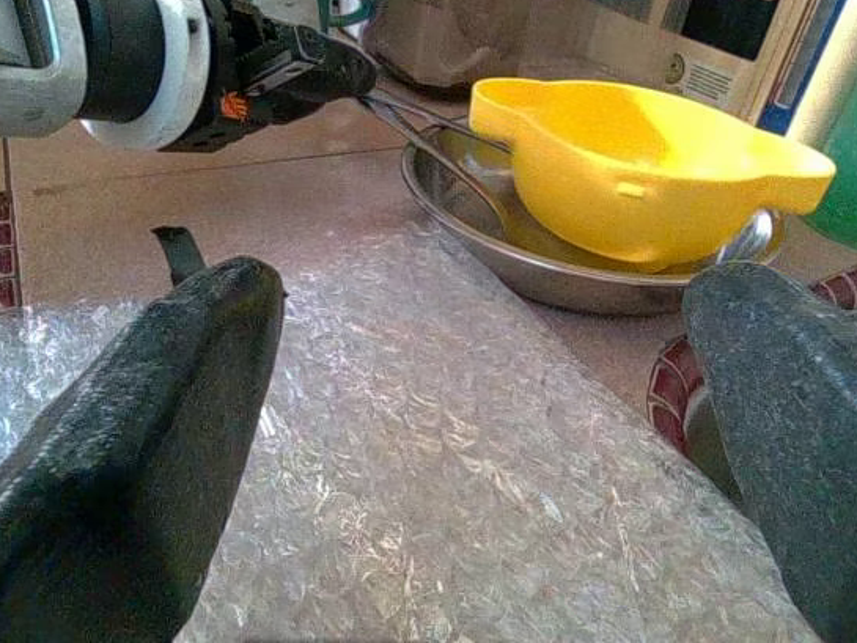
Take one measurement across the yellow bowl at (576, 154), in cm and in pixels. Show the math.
Real span ≈ 11.7 cm
Edge pixels: (471, 119), (751, 213)
Span in pixels = sqrt((751 - 471)^2 + (213 - 119)^2) = 295 px
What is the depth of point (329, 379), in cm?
17.7
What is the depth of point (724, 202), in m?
0.23
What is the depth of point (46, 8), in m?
0.16
